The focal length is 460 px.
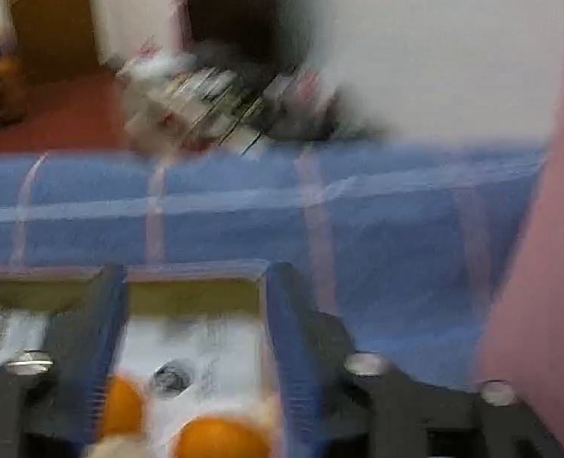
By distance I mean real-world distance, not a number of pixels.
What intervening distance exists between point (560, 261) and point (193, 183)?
19.6cm

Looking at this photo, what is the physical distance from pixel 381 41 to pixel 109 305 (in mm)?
1296

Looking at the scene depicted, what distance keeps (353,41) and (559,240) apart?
4.300ft

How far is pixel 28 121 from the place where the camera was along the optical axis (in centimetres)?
295.3

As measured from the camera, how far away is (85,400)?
0.072 meters

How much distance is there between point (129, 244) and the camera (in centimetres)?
24.7

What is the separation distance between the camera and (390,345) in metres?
0.226

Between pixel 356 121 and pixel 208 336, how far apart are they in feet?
4.109

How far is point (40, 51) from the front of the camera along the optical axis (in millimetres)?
3601

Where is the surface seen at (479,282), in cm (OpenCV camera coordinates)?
(11.2, 3.3, 24.3)

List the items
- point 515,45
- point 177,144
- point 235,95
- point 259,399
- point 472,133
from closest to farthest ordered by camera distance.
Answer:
point 259,399 → point 515,45 → point 472,133 → point 235,95 → point 177,144

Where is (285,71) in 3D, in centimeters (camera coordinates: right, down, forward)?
(2.1, -51.8, 147.3)

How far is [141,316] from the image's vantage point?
0.230m

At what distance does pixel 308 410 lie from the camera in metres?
0.075

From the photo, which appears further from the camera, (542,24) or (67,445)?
(542,24)

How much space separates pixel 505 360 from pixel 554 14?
886 mm

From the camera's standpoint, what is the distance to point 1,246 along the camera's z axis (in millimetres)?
247

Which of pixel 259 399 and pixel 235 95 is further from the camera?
pixel 235 95

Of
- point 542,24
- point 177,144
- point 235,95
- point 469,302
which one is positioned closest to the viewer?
point 469,302

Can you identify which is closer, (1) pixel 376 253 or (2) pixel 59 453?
(2) pixel 59 453

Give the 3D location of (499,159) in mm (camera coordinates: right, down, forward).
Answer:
(138, -38, 264)

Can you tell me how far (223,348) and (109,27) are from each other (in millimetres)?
4369

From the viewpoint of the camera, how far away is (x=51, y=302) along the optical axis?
22.2cm
